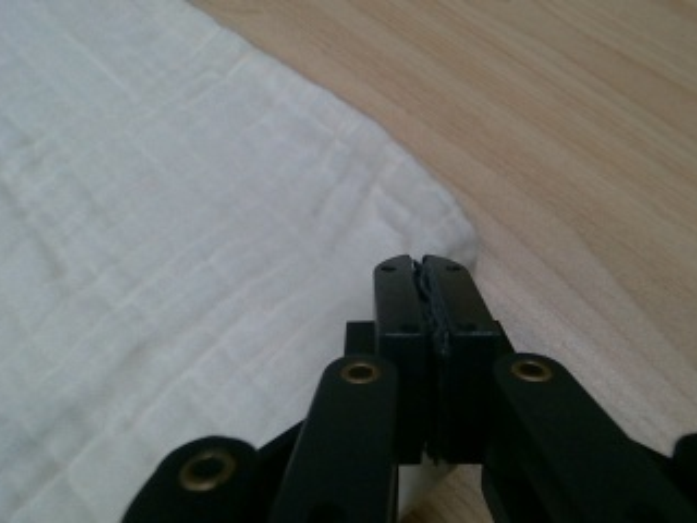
Q: the depth at the cloth at pixel <112, 219>? Use centimeters.
A: 13.4
Q: what is distance of the point at <512, 62> to the camera
Use centimeters.
A: 15.0
Q: the depth at the point at <663, 125>? Use centimeters.
A: 13.6
Q: Of the point at <221, 458> and the point at <687, 107>, which has the smaller depth?
A: point at <221, 458>
Q: what is distance of the point at <475, 247> to the camera
Use centimeters.
A: 12.3
Q: Quick one: depth of the point at <506, 327>? Use centimeters.
A: 11.4
Q: Distance of the point at <600, 151> from the lens? Use centimeters.
A: 13.3
